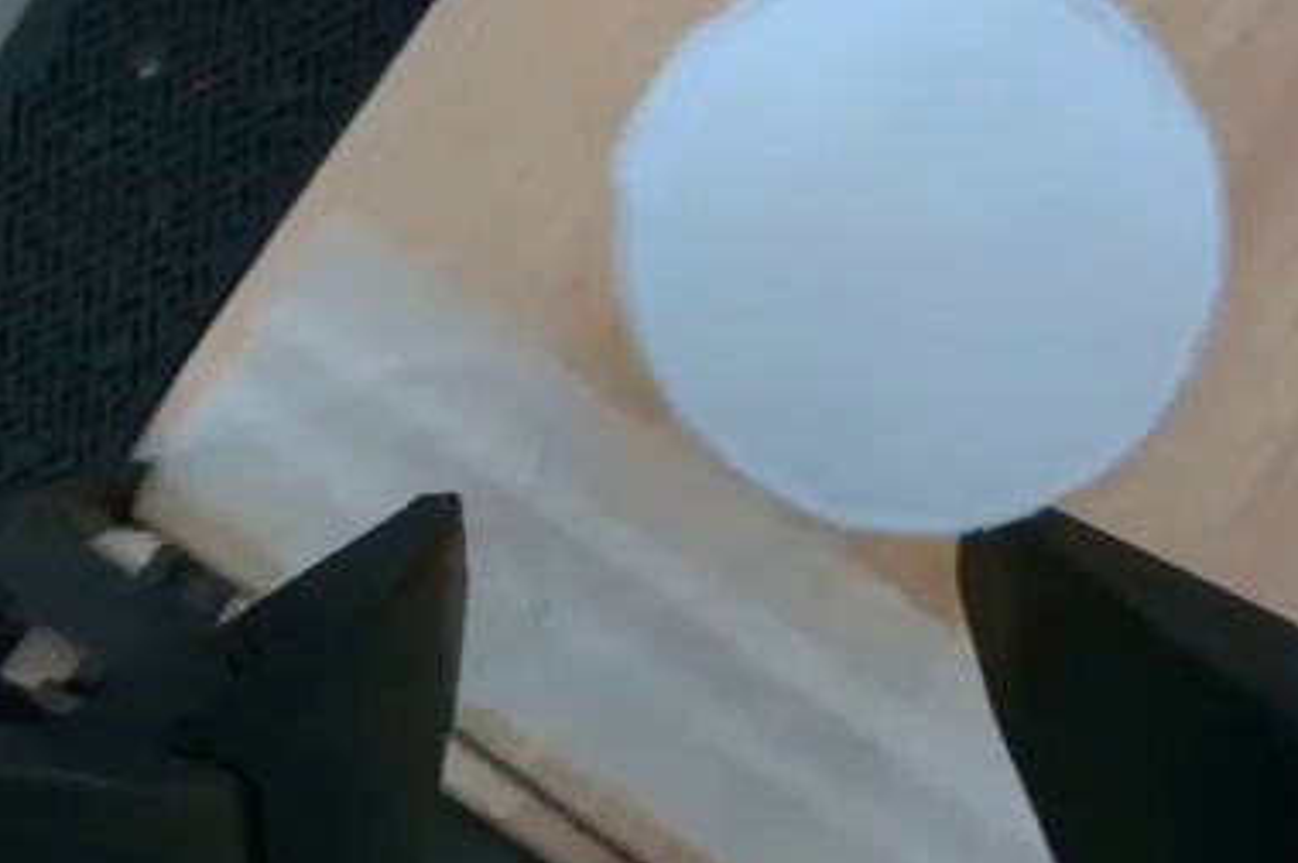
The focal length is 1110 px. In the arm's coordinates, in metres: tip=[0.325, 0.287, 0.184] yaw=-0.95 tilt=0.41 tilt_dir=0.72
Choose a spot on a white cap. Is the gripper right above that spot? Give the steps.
White cap: pixel (916, 234)
Spot straight below the gripper: (701, 513)
Gap right in the picture ≈ 0.014 m
Gap up in the picture ≈ 0.026 m
Picture right, in the arm's axes = (cos(yaw), sin(yaw)) = (cos(-0.95), sin(-0.95)) = (0.582, -0.813)
Picture up, in the arm's axes = (-sin(yaw), cos(yaw)) = (0.813, 0.582)
Move = gap right × picture right + gap up × picture up = 0.014 × (0.582, -0.813) + 0.026 × (0.813, 0.582) = (0.029, 0.004) m
New position = tip + move = (0.325, 0.287) + (0.029, 0.004) = (0.354, 0.291) m
Distance to move = √(0.029² + 0.004²) = 0.029 m
Lined up (within 0.02 m)? 0.029 ≥ 0.02, so no
